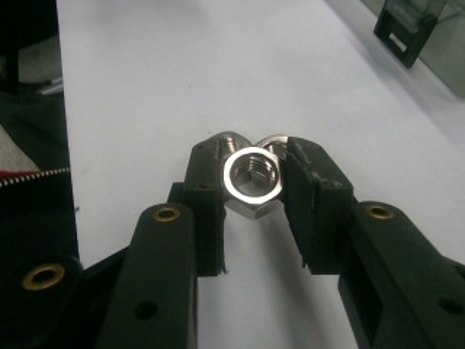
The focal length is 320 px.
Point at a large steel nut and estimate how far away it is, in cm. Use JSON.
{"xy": [252, 175], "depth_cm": 11.4}
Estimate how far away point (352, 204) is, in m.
0.075
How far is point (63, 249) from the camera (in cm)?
14.1
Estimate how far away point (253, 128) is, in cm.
14.6
